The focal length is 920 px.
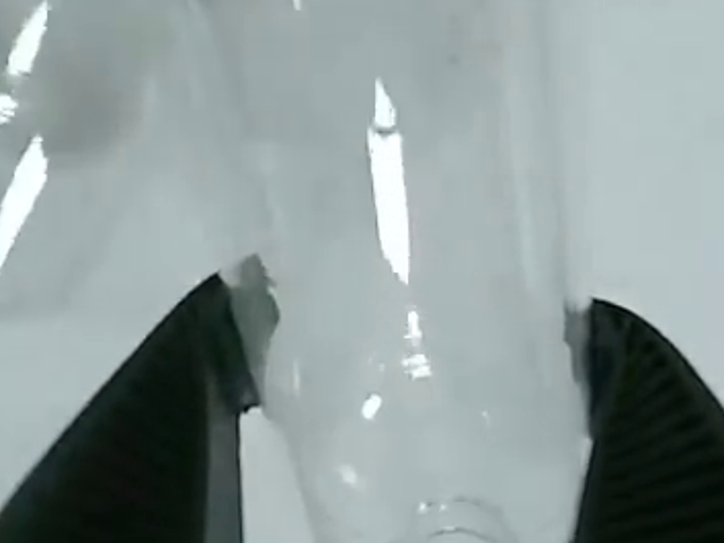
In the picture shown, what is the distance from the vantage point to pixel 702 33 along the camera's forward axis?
174 mm

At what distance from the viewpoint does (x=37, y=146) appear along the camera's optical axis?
0.160 meters

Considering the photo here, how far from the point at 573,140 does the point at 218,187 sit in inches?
2.75

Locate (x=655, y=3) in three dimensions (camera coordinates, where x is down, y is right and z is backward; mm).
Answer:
(-51, 55, -168)

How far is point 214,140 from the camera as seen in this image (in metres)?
0.165

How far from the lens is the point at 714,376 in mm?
231

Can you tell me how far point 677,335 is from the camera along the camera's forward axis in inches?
8.62

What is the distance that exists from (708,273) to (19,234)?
14.7 centimetres

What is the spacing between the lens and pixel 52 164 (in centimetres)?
16.2

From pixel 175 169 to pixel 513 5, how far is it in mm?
67

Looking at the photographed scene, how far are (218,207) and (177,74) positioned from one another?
27mm

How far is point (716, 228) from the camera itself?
203mm

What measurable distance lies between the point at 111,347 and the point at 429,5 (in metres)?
0.091

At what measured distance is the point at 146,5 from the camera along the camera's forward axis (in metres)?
0.150

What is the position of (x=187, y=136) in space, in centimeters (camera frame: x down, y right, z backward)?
(-2.4, -3.1, -16.4)

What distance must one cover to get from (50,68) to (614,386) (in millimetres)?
103

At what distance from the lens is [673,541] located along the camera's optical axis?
87mm

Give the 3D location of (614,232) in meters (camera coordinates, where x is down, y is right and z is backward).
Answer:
(-0.008, 0.055, -0.198)
